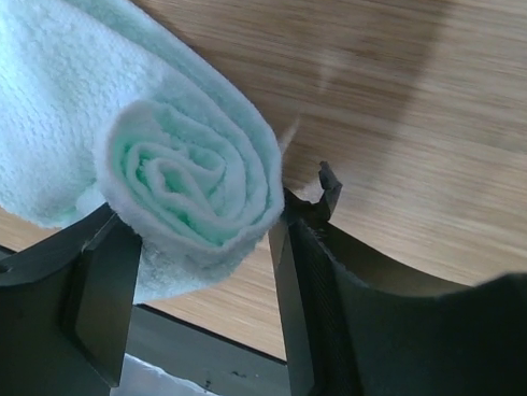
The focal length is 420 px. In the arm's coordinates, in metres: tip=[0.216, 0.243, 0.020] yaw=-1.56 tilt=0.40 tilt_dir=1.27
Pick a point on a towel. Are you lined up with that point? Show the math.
Towel: at (33, 84)
Where the gripper would land: (205, 193)
Gap right in the image ≈ -0.056 m
Gap up in the image ≈ 0.038 m
Image right, in the arm's axes = (cos(yaw), sin(yaw)) = (cos(-1.56), sin(-1.56)) = (0.011, -1.000)
Image up, in the arm's axes = (-sin(yaw), cos(yaw)) = (1.000, 0.011)
Move = gap right × image right + gap up × image up = -0.056 × (0.011, -1.000) + 0.038 × (1.000, 0.011) = (0.037, 0.056) m
New position = tip + move = (0.216, 0.243) + (0.037, 0.056) = (0.253, 0.299) m
Length of the move = √(0.037² + 0.056²) = 0.067 m
Lined up (within 0.02 m)? 0.067 ≥ 0.02, so no
